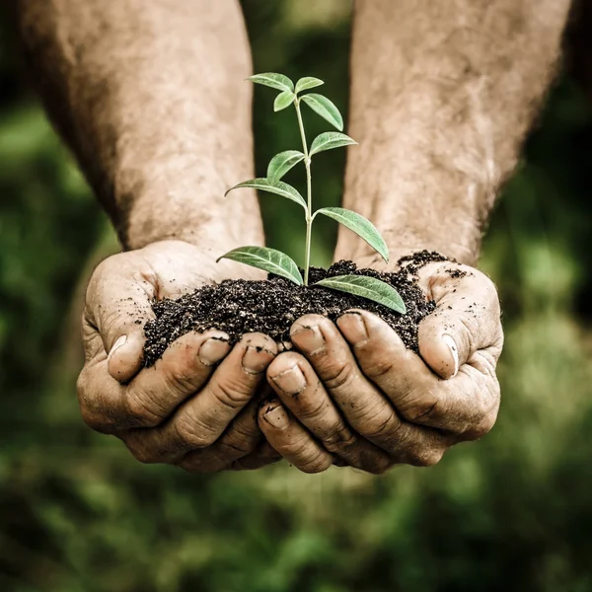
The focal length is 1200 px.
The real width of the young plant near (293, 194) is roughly 89 mm.
